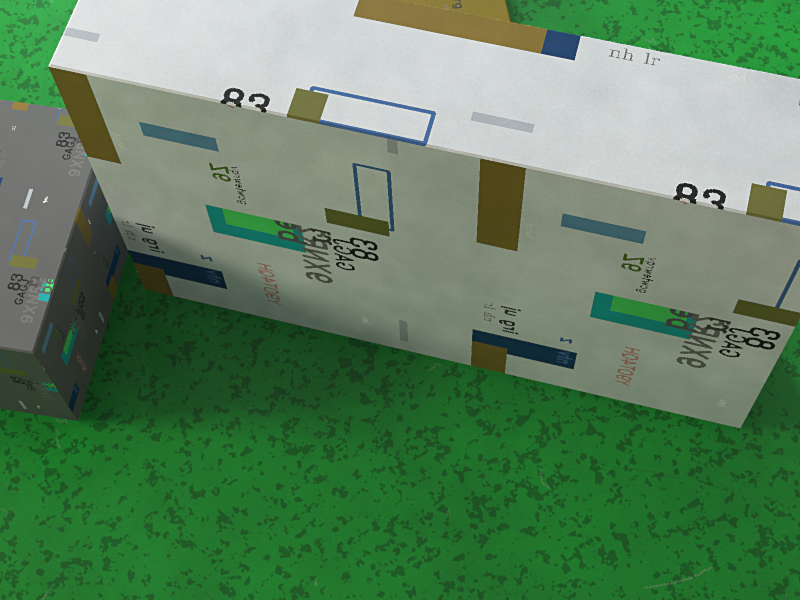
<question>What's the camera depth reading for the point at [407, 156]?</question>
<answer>503 mm.</answer>
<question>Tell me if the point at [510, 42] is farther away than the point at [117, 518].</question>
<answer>No.</answer>
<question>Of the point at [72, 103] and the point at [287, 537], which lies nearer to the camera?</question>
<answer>The point at [72, 103].</answer>
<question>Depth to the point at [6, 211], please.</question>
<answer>610 mm.</answer>
